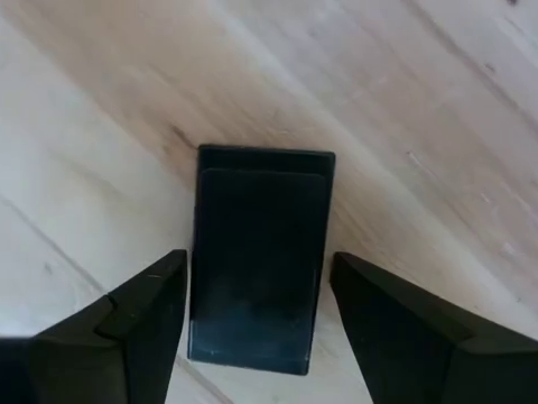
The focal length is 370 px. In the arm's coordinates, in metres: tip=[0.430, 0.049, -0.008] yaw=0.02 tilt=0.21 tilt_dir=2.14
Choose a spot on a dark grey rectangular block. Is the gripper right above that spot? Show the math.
Dark grey rectangular block: at (259, 264)
Going straight down, the gripper lands at: (261, 264)
Gap right in the picture: about 0.000 m
Gap up in the picture: about 0.003 m
Picture right, in the arm's axes = (cos(yaw), sin(yaw)) = (cos(0.02), sin(0.02)) = (1.000, 0.020)
Picture up, in the arm's axes = (-sin(yaw), cos(yaw)) = (-0.020, 1.000)
Move = gap right * picture right + gap up * picture up = 0.000 * (1.000, 0.020) + 0.003 * (-0.020, 1.000) = (0.000, 0.003) m
Target = tip + move = (0.430, 0.049) + (0.000, 0.003) = (0.430, 0.052) m
Length of the move = sqrt(0.000^2 + 0.003^2) = 0.003 m
Lined up (within 0.02 m)? 0.003 < 0.02, so yes
